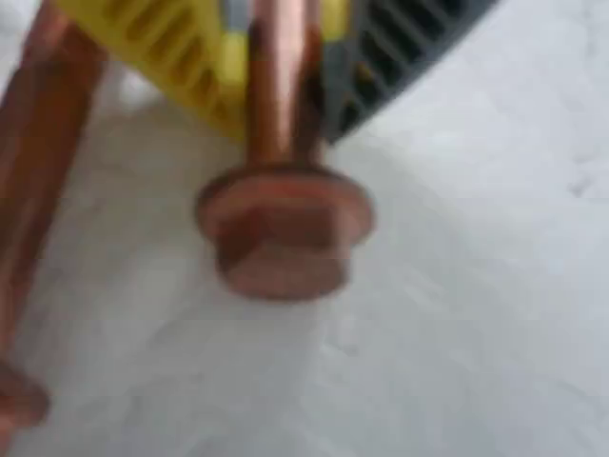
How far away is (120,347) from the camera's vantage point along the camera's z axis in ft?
0.318

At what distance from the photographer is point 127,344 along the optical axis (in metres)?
0.097

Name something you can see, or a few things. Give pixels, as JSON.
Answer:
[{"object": "bolt", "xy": [284, 228]}]

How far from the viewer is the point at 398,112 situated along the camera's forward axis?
100 millimetres
